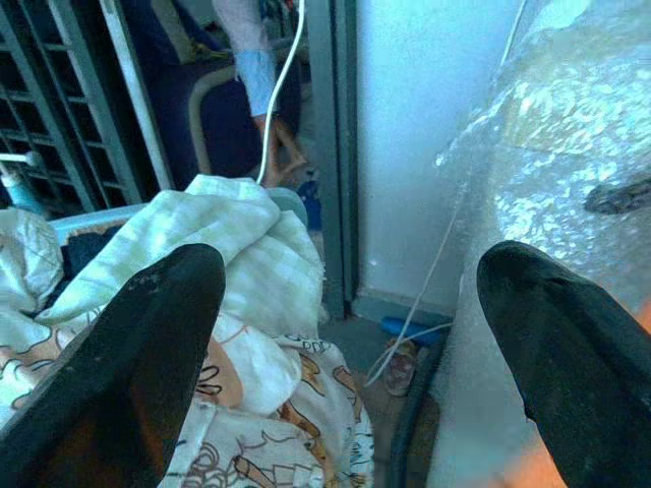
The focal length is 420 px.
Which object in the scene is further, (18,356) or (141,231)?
(141,231)

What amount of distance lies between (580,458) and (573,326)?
2.1cm

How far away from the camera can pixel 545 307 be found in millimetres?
74

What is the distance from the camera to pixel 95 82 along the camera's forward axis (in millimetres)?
991

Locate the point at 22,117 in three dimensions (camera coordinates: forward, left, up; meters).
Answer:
(1.054, 0.784, 0.322)

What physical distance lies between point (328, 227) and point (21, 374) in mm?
746

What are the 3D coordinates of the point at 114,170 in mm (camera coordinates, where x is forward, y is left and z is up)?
(1130, 589, 200)

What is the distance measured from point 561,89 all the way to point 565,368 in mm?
197

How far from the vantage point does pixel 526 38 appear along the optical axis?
0.236 m

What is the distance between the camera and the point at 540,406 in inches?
3.07

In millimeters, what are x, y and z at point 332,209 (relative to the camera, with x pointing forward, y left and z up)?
(901, -6, 72)

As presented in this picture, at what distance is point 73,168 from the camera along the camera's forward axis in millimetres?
1097

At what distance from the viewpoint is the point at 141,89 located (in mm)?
1037

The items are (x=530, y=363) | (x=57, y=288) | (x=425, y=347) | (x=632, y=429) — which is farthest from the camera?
(x=425, y=347)

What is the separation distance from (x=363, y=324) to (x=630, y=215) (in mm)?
838

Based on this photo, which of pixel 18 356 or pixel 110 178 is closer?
pixel 18 356

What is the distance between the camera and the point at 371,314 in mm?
1017

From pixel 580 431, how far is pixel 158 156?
3.973 feet

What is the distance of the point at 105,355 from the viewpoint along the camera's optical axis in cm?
6.1

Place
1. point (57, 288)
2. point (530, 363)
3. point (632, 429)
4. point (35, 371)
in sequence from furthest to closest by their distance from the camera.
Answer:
point (57, 288) > point (35, 371) > point (530, 363) > point (632, 429)

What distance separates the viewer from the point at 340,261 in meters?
0.947

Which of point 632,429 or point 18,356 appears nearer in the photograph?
point 632,429

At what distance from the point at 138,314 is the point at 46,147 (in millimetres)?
1291
